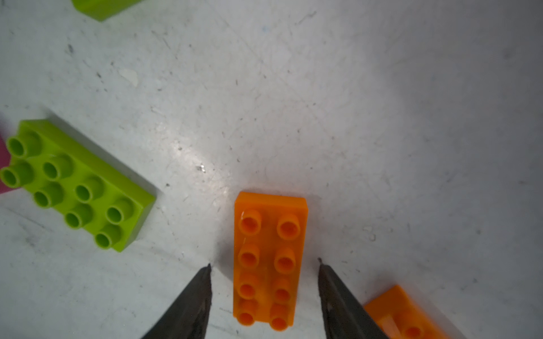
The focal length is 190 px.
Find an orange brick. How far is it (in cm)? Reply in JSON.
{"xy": [270, 218], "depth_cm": 8.0}
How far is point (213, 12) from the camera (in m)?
0.073
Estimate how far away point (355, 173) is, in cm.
8.2
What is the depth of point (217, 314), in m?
0.112
